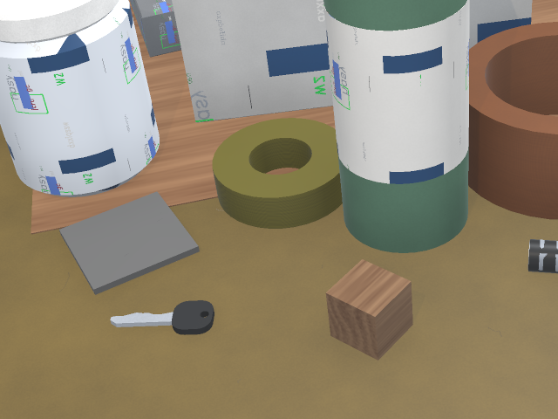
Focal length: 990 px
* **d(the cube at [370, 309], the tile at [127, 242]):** 141 millimetres.
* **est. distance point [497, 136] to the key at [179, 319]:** 166 millimetres.
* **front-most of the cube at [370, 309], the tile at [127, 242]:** The cube.
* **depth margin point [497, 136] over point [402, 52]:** 59 millimetres.
